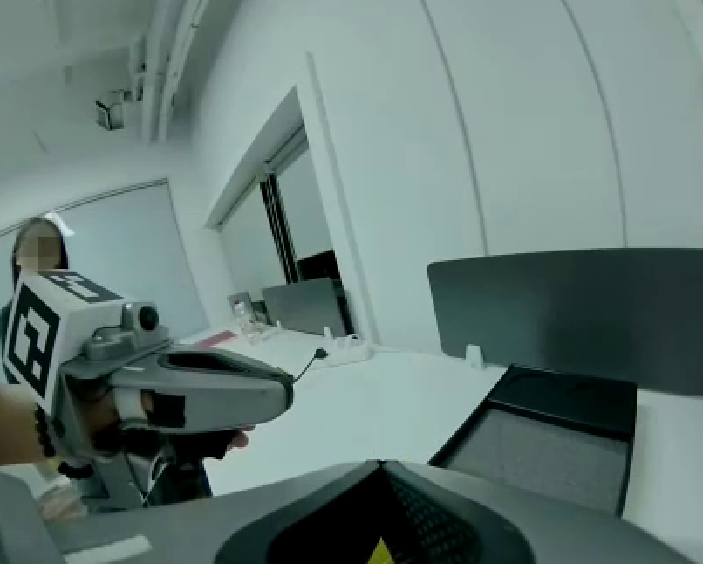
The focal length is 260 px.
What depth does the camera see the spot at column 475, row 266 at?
roughly 49.2 centimeters
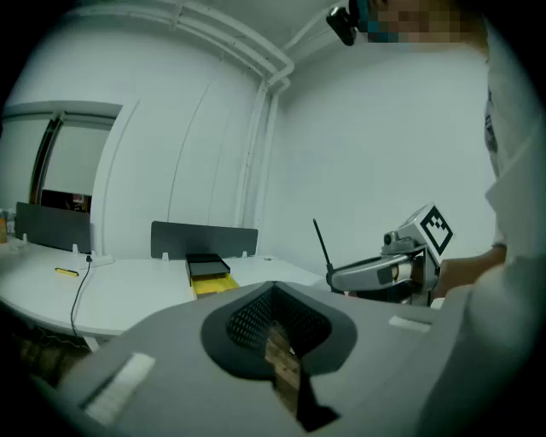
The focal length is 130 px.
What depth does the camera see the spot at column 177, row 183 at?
roughly 79.3 centimeters
